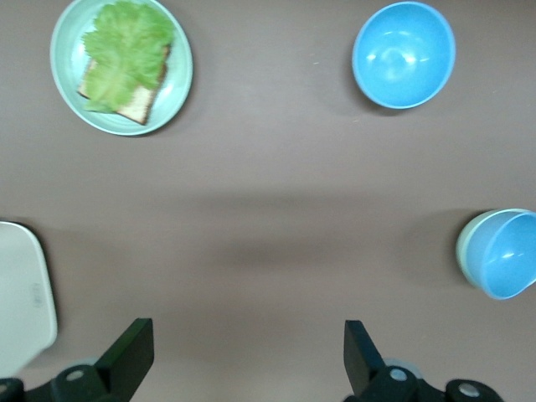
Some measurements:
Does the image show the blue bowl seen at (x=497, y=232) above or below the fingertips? above
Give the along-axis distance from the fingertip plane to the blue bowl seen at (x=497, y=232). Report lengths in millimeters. 289 millimeters
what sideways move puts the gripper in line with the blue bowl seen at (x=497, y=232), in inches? right: 13.0 inches
